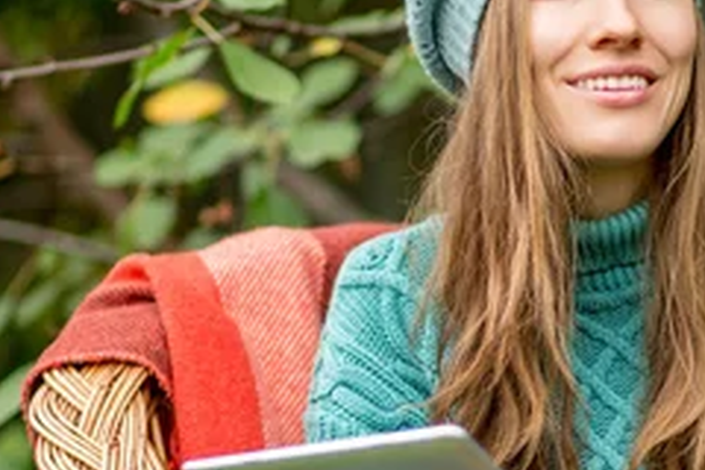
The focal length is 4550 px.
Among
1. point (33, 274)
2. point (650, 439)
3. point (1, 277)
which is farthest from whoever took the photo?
point (1, 277)

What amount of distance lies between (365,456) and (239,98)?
3874mm

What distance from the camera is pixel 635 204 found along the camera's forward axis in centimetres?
484

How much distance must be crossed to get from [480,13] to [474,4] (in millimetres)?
12

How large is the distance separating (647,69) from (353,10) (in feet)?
11.5

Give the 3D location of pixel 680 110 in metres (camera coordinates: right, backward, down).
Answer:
(0.34, -4.74, -0.13)

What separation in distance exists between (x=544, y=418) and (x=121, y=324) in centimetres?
46

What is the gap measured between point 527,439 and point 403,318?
245mm

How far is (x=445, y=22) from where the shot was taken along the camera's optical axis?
488 centimetres

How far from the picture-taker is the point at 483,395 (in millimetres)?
4589

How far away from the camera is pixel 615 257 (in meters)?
4.80

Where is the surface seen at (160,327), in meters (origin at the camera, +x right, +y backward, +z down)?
(-0.20, -4.76, 0.10)

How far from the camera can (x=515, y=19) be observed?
4621mm

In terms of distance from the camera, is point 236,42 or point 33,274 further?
point 33,274

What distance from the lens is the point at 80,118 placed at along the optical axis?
28.6 feet

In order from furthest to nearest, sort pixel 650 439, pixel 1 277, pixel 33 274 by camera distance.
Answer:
1. pixel 1 277
2. pixel 33 274
3. pixel 650 439

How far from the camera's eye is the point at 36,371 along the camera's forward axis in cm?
461

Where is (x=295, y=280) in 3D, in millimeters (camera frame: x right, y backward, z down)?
(-62, -4970, 50)

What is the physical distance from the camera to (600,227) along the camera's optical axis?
4764mm

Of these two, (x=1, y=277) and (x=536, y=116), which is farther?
(x=1, y=277)

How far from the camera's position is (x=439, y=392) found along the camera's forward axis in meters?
4.58

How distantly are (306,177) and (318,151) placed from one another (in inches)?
58.4
